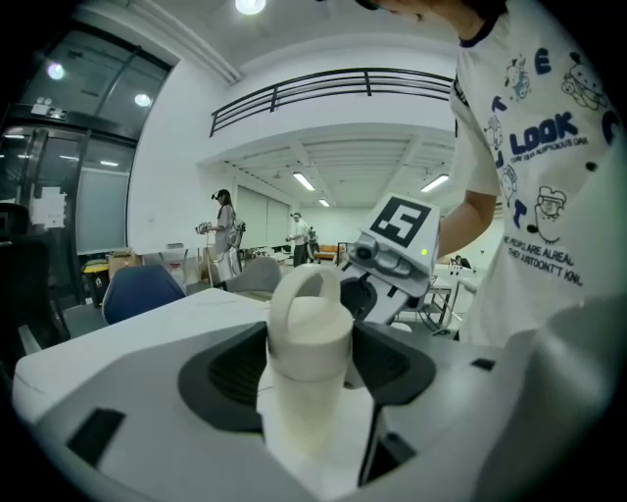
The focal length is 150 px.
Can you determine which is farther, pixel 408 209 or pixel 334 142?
pixel 334 142

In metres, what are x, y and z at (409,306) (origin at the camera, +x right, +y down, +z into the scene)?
(0.113, 0.065, 0.146)

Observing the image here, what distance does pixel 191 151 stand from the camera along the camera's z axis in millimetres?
2017

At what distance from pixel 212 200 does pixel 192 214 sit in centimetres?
54.9

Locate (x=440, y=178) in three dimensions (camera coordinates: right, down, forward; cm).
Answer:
(257.7, -143.3, 220.8)

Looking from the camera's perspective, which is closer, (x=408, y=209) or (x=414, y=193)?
(x=408, y=209)

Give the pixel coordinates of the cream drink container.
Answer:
[310,327]

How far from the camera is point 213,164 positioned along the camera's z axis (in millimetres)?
2537

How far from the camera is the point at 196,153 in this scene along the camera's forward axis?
212.0 cm

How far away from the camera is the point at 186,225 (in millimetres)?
2241

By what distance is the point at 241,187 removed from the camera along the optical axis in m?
3.550

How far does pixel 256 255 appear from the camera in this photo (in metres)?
4.030

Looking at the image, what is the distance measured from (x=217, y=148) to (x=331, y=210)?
4.365m

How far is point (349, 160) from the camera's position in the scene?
9.052ft

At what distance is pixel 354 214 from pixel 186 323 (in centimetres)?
569.7

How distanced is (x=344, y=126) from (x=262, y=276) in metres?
1.953

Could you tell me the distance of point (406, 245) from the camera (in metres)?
0.126

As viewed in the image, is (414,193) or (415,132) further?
(414,193)
